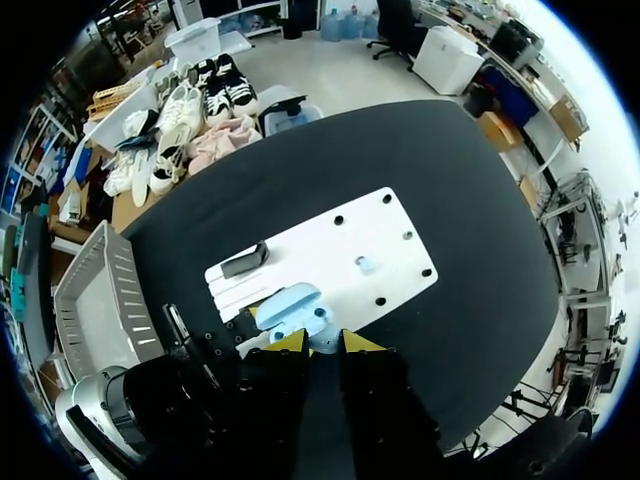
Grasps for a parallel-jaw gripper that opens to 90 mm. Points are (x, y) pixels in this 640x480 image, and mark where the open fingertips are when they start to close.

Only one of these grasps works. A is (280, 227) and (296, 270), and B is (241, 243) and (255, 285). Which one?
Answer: B

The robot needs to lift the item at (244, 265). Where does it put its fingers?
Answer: [[243, 249], [255, 278]]

